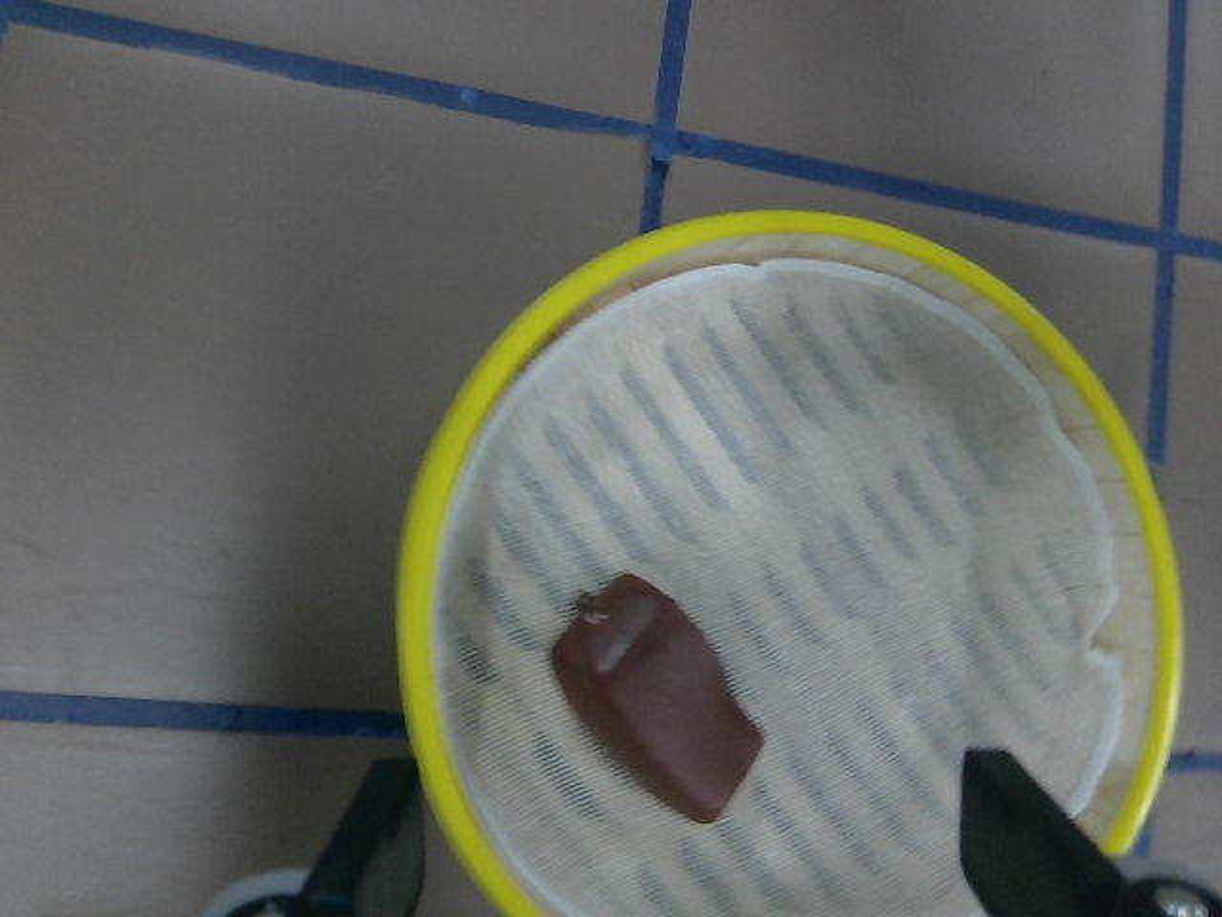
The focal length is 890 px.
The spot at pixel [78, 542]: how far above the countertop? Approximately 0 centimeters.
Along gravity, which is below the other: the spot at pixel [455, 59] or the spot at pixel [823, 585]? The spot at pixel [455, 59].
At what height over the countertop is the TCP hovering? Approximately 18 centimeters.
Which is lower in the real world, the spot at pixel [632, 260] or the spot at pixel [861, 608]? The spot at pixel [861, 608].
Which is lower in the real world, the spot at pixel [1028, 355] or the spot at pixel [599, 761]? The spot at pixel [599, 761].
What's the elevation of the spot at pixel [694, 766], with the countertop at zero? Approximately 10 centimeters.
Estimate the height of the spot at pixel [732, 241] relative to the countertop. Approximately 11 centimeters.
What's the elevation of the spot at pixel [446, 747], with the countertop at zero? Approximately 10 centimeters.
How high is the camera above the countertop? Approximately 34 centimeters.
